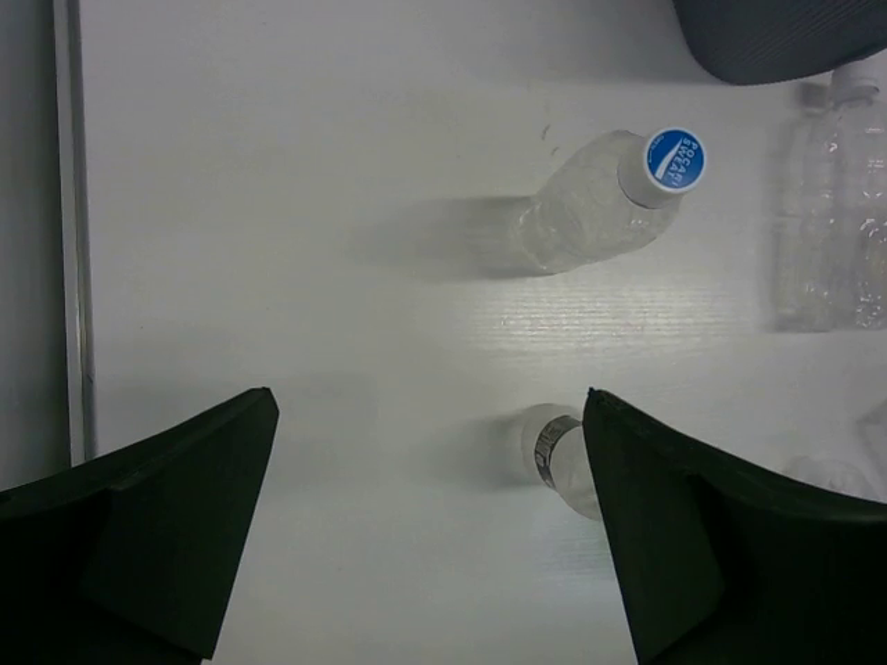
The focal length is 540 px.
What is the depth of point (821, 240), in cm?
45.8
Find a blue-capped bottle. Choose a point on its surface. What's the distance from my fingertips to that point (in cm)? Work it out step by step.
Where the fingertips would meet: pixel (424, 400), depth: about 14.9 cm
Blue-capped bottle: pixel (611, 200), depth: about 25.6 cm
Ahead = object depth - fingertip depth = 25.6 - 14.9 = 10.7 cm
Right of the fingertips: about 8.4 cm
Down from the fingertips: about -8.1 cm
Total distance = sqrt(ahead^2 + right^2 + down^2) = sqrt(10.7^2 + 8.4^2 + (-8.1)^2) = 15.8 cm
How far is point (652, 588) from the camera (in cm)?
10.1
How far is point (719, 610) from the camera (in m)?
0.075
